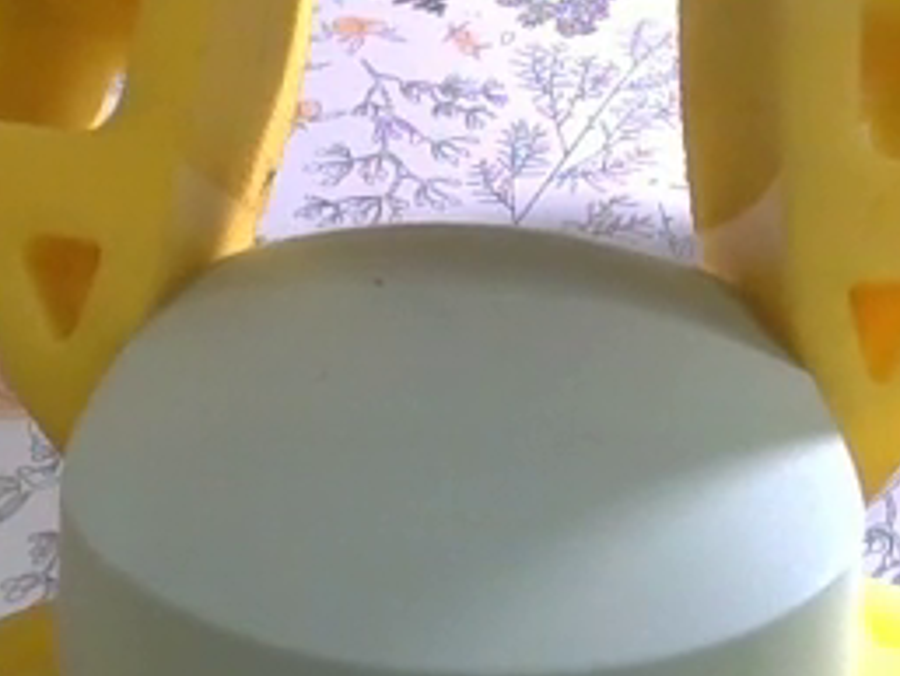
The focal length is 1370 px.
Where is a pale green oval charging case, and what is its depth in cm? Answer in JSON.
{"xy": [460, 600], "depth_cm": 5.7}
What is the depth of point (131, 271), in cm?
8.1
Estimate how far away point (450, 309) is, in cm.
7.8
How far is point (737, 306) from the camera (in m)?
0.083
